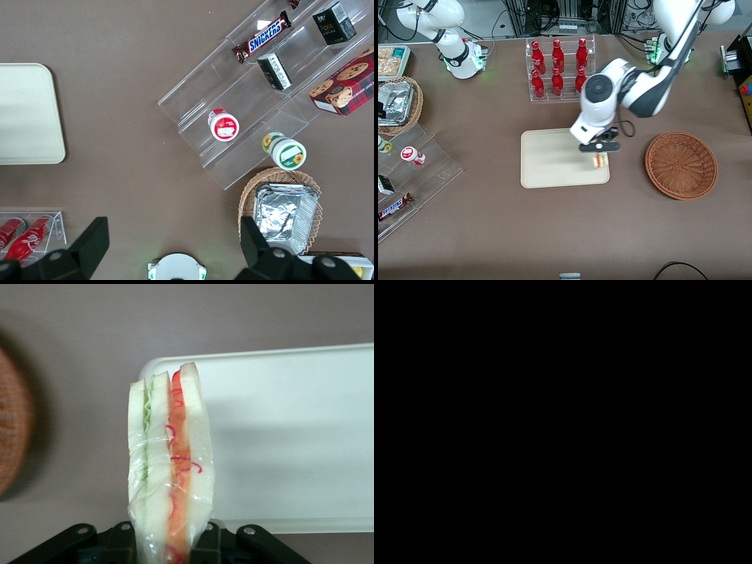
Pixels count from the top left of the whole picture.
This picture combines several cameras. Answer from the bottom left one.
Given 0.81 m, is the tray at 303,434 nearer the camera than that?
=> yes
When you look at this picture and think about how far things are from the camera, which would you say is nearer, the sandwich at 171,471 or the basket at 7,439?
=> the sandwich
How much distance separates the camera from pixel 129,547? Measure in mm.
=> 102 mm
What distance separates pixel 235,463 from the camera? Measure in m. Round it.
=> 0.35 m
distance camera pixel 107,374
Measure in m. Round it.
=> 0.35 m
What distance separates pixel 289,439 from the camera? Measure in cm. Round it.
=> 34 cm
